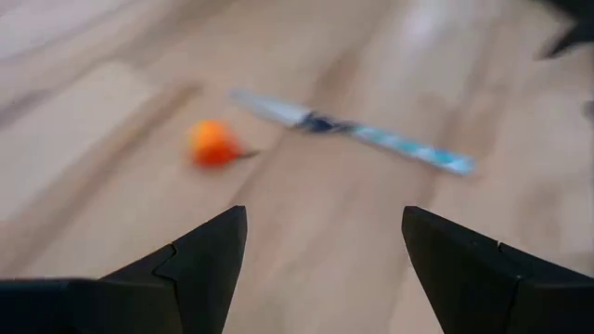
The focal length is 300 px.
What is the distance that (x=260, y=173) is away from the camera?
22.4 centimetres

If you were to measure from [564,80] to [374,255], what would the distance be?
422 mm

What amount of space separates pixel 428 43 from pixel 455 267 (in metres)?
0.346

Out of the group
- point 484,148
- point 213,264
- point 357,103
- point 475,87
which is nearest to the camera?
point 213,264

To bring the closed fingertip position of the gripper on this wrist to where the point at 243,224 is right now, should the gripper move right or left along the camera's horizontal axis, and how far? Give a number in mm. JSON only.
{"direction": "left", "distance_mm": 29}

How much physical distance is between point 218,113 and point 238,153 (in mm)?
38

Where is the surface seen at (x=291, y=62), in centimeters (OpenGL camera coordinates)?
(-0.7, 9.8, -27.5)

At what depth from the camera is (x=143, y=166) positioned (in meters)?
0.200

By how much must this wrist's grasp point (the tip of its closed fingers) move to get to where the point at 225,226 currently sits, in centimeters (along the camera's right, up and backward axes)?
(-3.1, 0.3, 2.4)

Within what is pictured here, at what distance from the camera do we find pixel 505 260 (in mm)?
65

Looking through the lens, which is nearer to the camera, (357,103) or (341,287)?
(341,287)

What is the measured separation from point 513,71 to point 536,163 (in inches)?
5.28

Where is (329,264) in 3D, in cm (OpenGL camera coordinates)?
(2.2, -6.8, -21.4)

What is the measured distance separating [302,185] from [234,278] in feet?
0.465

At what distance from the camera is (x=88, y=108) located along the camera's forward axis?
0.665ft

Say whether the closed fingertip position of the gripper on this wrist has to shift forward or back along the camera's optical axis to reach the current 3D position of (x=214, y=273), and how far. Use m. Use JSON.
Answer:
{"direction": "back", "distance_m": 0.032}

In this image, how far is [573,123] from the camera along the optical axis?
0.387 m

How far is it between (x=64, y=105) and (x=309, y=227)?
7.34 inches

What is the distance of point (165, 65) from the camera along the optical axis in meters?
0.233

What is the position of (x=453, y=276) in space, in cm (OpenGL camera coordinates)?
(4.0, -2.8, -7.8)

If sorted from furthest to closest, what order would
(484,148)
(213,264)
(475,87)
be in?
(475,87) > (484,148) > (213,264)

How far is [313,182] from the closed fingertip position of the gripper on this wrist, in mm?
126

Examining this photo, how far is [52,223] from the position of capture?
0.172 metres

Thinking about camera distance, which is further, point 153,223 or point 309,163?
point 309,163

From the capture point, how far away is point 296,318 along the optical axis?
0.194m

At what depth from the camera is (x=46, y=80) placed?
20.1 centimetres
